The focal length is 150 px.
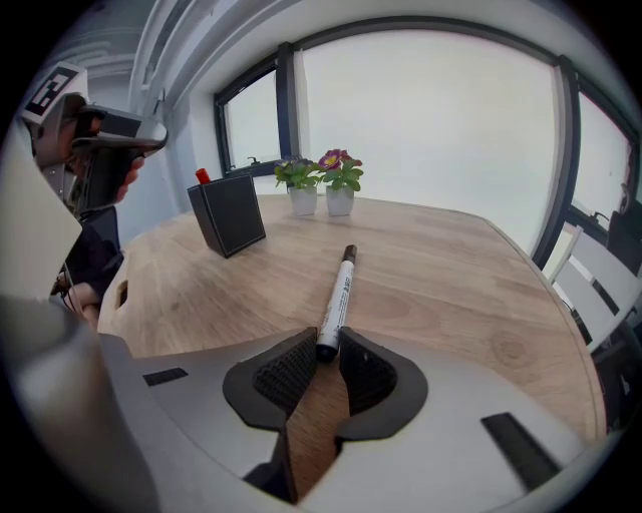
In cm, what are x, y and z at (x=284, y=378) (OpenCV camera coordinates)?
(-2.3, 6.4, 6.3)

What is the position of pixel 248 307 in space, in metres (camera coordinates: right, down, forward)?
(-0.080, 0.053, 0.136)

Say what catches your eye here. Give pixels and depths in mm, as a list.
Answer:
- marker (338, 290): 138 mm
- box (229, 214): 201 mm

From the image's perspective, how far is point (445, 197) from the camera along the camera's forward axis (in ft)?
2.182

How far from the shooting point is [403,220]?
0.324 m

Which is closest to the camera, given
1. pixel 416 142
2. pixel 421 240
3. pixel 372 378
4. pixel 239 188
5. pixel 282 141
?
pixel 372 378

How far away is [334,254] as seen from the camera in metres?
0.212

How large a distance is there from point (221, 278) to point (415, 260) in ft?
0.865

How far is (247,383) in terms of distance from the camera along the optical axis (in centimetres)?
4.2

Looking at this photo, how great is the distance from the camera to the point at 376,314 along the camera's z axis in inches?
4.94

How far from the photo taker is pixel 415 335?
0.339 ft

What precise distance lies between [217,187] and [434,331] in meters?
0.299

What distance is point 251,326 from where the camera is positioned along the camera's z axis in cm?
11.8

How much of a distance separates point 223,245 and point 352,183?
26.9 centimetres

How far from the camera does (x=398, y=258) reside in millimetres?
198

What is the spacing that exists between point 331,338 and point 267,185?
133.4 cm

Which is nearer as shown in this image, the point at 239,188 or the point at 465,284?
the point at 465,284

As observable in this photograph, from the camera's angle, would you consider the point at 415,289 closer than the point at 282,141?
Yes
